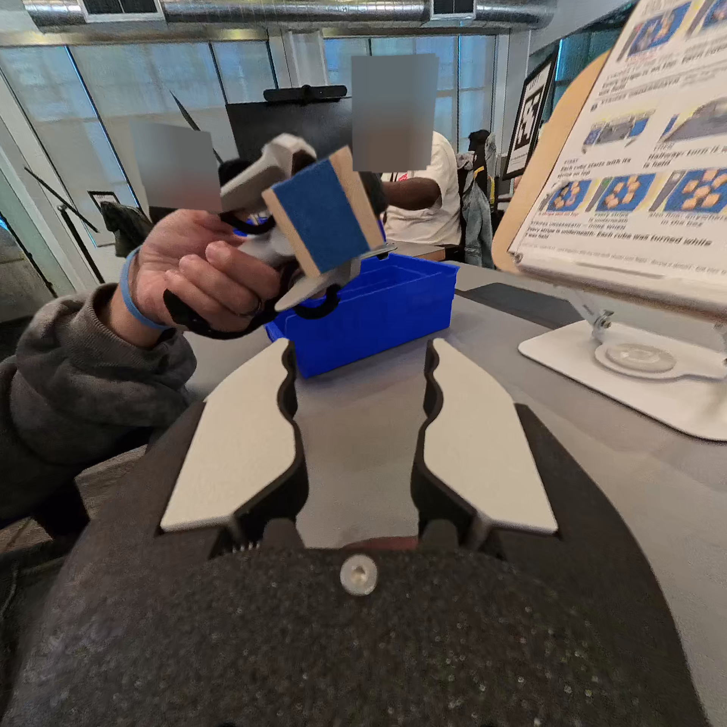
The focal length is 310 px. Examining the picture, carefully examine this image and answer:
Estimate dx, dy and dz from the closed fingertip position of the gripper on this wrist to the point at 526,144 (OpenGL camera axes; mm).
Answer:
(546, 724, -876)

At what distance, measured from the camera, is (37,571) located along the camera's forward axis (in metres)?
0.304

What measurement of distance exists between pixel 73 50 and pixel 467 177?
5.091m

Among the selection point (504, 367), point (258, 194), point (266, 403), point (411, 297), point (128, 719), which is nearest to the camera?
point (128, 719)

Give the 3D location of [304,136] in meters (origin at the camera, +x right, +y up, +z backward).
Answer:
(-0.675, 2.601, -3.495)

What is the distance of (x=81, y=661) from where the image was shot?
0.043 metres

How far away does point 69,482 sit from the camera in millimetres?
428

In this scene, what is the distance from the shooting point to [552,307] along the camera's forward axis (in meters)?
0.543

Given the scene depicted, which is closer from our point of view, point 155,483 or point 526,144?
point 155,483

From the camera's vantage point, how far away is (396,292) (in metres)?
0.435

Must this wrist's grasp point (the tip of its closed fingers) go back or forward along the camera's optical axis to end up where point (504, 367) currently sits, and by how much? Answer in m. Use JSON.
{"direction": "forward", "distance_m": 0.261}

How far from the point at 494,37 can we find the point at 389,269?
672.1 cm

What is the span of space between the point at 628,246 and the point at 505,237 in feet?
0.485

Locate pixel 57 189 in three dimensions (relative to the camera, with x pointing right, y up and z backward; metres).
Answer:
(-3.860, 2.191, -3.850)

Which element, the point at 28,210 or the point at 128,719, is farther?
the point at 28,210

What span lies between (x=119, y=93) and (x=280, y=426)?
574.7 centimetres

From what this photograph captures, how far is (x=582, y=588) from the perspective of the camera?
5.1 centimetres

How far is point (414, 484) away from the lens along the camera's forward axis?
7.7 cm

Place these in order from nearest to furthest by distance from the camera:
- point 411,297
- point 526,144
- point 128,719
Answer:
point 128,719
point 411,297
point 526,144

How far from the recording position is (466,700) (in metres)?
0.038

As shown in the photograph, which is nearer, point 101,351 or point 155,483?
point 155,483

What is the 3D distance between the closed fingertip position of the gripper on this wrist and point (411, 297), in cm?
33.1

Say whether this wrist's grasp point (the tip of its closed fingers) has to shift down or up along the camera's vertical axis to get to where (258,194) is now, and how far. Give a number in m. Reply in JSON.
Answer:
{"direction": "up", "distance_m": 0.088}

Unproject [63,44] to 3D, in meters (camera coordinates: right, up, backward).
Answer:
(-3.262, 3.468, -3.315)

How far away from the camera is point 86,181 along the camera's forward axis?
12.905 ft

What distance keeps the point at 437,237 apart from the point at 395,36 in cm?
501.9

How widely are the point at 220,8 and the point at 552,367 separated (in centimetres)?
496.8
